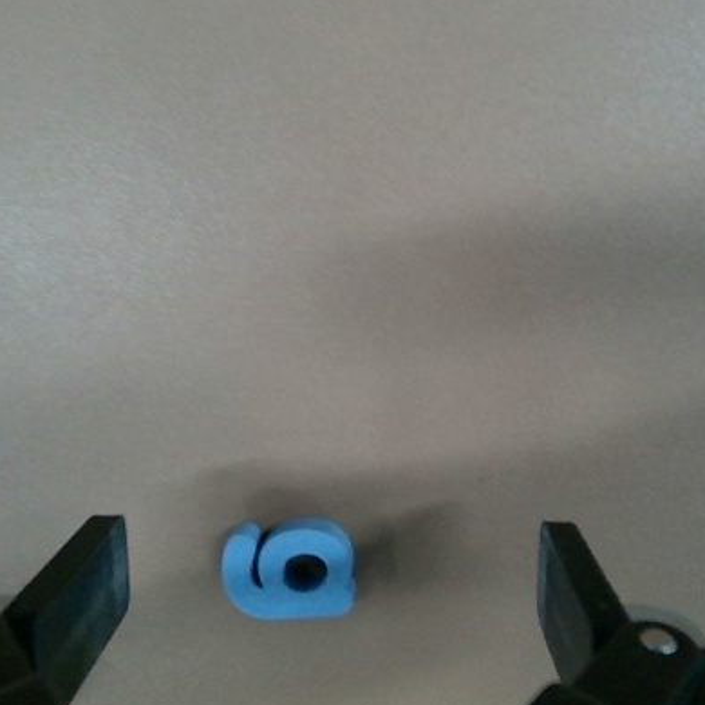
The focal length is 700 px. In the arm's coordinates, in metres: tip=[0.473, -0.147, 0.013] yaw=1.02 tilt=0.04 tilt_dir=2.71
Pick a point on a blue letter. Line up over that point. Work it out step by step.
Blue letter: pixel (288, 572)
Going straight down, the gripper lands at: (337, 532)
Gap right in the image ≈ -0.013 m
Gap up in the image ≈ -0.011 m
Image right, in the arm's axes = (cos(yaw), sin(yaw)) = (cos(1.02), sin(1.02)) = (0.523, 0.852)
Image up, in the arm's axes = (-sin(yaw), cos(yaw)) = (-0.852, 0.523)
Move = gap right * image right + gap up * image up = -0.013 * (0.523, 0.852) + (-0.011) * (-0.852, 0.523) = (0.003, -0.017) m
New position = tip + move = (0.473, -0.147) + (0.003, -0.017) = (0.476, -0.164) m
Distance to move = sqrt(0.003^2 + (-0.017)^2) = 0.017 m
Lined up before the move (within 0.02 m)? 0.017 < 0.02, so yes
